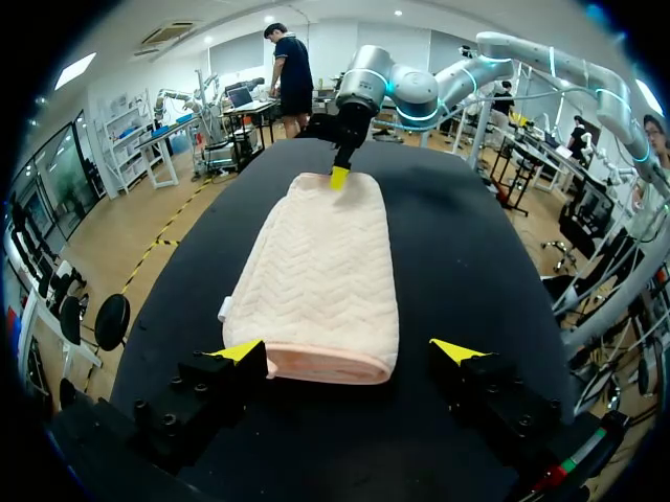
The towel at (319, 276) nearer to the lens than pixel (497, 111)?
yep

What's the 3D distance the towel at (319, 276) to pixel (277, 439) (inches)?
About 7.5 in.

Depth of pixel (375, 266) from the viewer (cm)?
The depth is 27.3 cm.

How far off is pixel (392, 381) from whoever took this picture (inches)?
8.0 in from the camera.

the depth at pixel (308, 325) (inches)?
Close to 8.4 in.

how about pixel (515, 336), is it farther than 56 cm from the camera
nope

